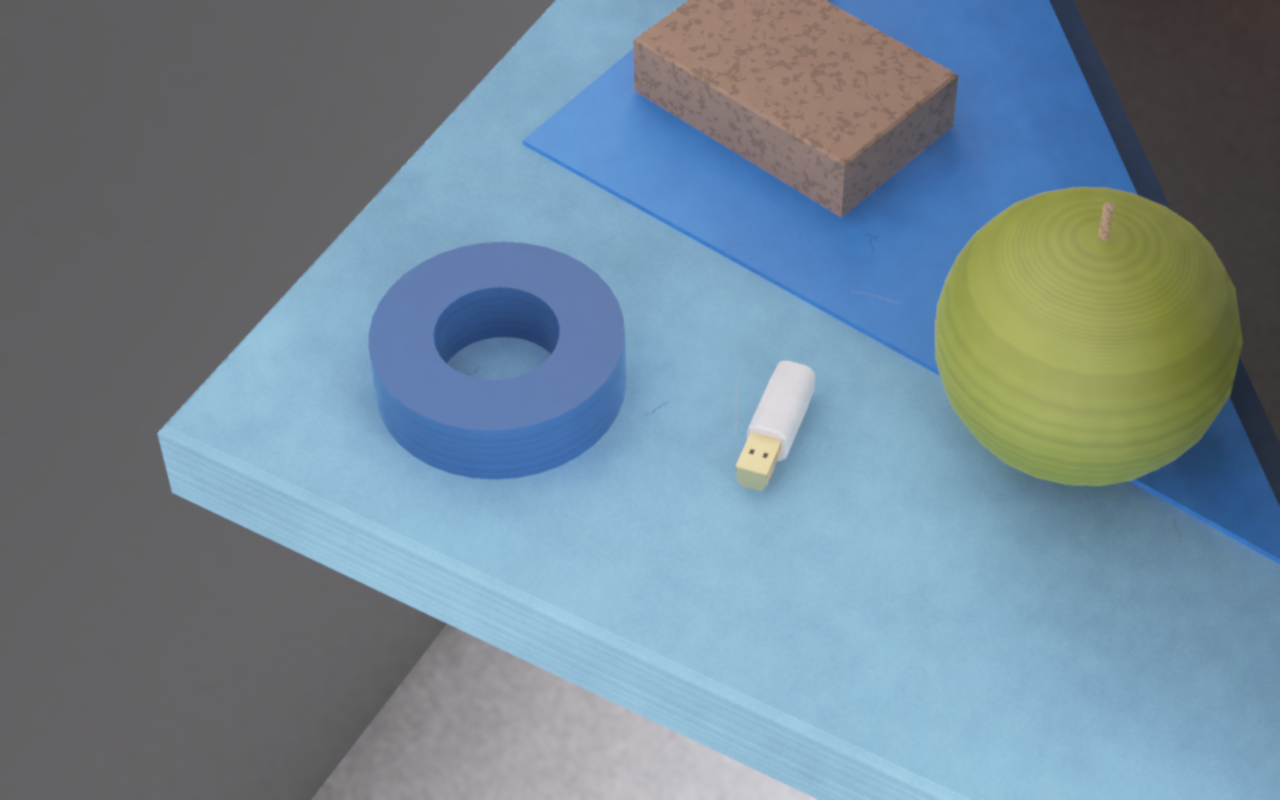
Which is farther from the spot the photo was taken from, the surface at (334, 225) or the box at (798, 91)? the surface at (334, 225)
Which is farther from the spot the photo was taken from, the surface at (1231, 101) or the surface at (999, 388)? the surface at (1231, 101)
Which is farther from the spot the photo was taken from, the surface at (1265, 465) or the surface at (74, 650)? the surface at (74, 650)
